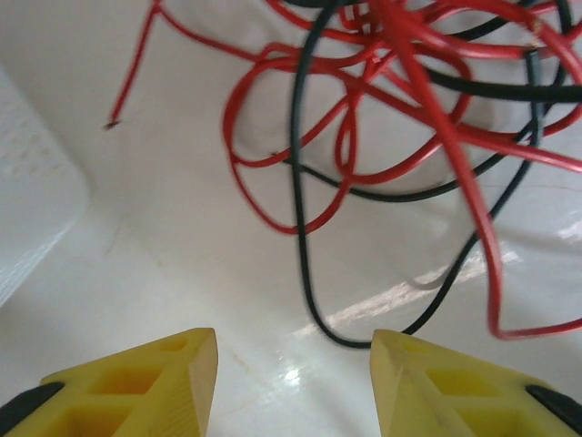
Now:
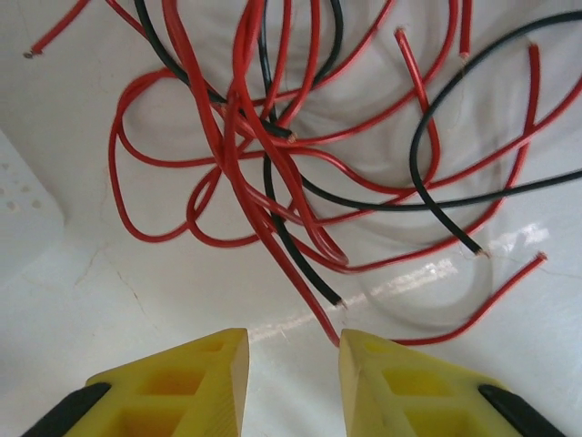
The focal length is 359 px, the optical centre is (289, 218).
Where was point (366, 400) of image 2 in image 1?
on the gripper
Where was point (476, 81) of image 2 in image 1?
out of view
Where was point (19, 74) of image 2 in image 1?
[41, 49]
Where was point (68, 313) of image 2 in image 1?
[101, 286]
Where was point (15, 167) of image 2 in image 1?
[44, 143]
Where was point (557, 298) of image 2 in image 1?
out of view
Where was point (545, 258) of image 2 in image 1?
out of view
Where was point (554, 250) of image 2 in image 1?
out of view
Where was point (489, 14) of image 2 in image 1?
out of view
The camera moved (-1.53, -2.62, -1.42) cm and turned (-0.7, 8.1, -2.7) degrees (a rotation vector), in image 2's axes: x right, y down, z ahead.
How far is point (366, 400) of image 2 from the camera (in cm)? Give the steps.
Same point in image 1: it moves with the camera, so can't triangulate
Estimated depth: about 6.4 cm
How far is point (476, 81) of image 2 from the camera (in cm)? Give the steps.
Same point in image 1: out of view, so can't triangulate
Estimated depth: about 13.8 cm
